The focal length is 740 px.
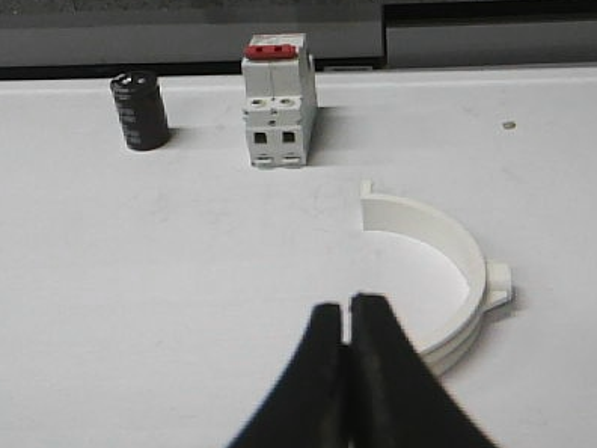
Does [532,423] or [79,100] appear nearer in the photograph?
[532,423]

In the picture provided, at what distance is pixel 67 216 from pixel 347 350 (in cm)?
37.6

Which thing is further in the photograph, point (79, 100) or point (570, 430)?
point (79, 100)

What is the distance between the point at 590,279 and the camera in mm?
356

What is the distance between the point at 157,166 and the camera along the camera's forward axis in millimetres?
480

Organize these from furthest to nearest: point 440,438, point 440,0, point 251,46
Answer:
1. point 440,0
2. point 251,46
3. point 440,438

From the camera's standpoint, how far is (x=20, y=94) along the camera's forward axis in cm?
58.6

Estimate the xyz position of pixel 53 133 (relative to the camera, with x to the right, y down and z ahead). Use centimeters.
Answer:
(-17.1, -6.4, 53.1)

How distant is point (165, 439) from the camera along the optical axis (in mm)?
312

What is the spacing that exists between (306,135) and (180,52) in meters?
0.17

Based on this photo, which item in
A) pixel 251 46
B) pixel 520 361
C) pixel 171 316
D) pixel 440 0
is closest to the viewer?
pixel 520 361

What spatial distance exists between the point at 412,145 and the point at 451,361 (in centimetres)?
18.5

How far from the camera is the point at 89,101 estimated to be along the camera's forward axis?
0.56 meters

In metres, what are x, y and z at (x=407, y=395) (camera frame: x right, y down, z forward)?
(0.012, 0.019, 0.085)

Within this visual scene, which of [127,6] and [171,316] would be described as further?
[127,6]

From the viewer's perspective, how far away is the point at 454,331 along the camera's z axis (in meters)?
0.31

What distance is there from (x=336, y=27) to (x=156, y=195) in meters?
0.20

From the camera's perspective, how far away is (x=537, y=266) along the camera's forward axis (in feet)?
1.21

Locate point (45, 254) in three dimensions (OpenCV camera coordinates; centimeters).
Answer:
(-13.7, 1.6, 41.9)

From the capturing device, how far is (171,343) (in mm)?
354

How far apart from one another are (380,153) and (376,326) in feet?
1.21

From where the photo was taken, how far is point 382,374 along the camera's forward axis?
9.0 centimetres
